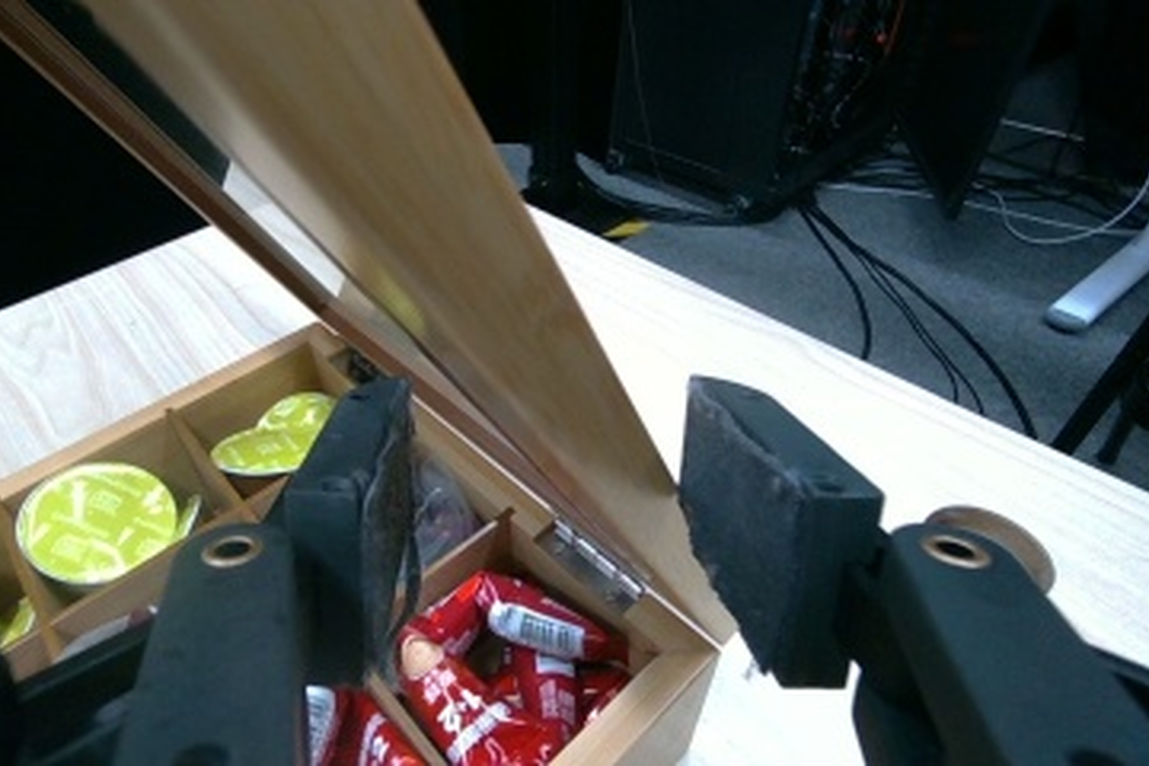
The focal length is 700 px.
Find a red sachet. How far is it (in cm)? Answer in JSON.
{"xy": [531, 620], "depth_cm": 22.1}
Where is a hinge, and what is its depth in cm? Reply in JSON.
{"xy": [576, 550], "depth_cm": 23.1}
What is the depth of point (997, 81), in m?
1.33
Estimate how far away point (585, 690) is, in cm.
22.2
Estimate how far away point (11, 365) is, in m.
0.45
